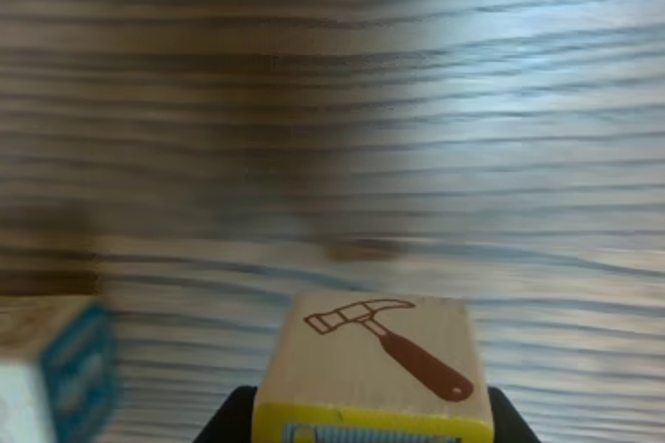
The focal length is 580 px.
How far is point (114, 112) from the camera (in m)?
0.12
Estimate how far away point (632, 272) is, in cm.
13.0
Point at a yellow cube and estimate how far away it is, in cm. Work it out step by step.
Pixel: (373, 413)
Endpoints: (254, 413), (490, 413)
Size in the image = 490 - 254 = 236 px
True size ≈ 3.0 cm
Distance from the camera = focal length · true size / size in the image = 580 · 3.0 / 236 = 7.4 cm
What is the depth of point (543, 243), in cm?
12.8
